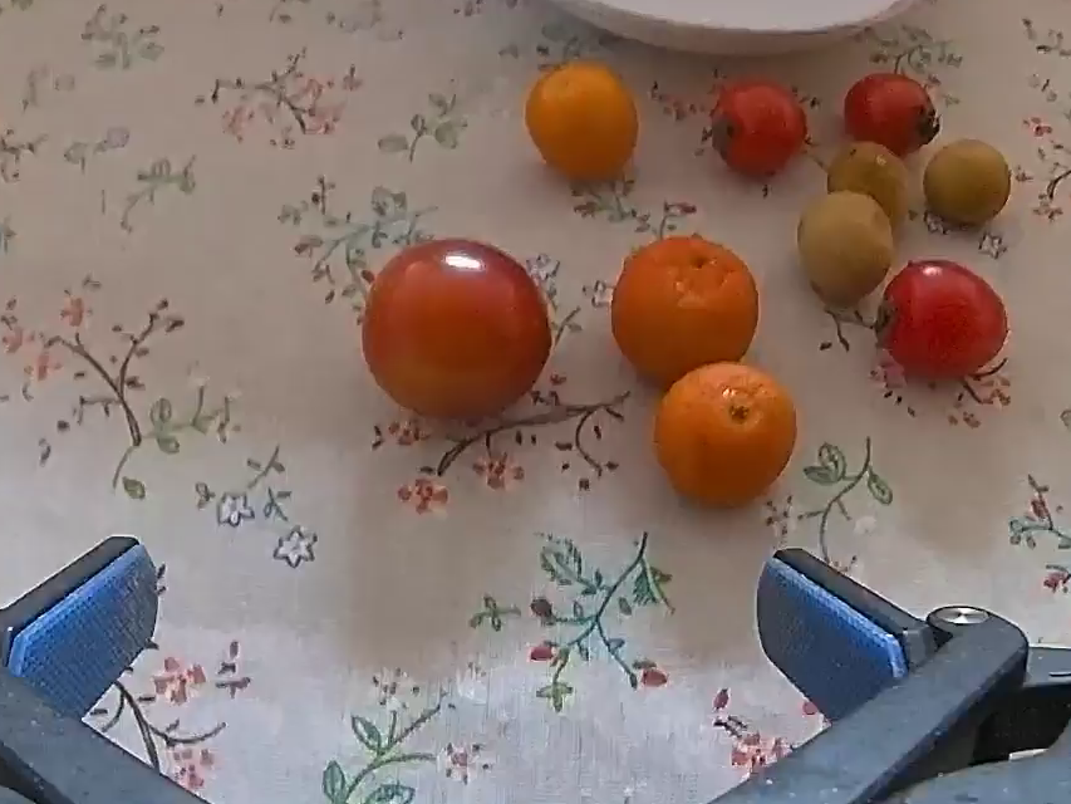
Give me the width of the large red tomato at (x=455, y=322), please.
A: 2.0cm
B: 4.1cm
B
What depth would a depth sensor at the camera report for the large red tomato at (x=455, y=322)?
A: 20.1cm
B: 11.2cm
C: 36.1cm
A
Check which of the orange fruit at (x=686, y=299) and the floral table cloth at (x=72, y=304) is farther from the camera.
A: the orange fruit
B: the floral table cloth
B
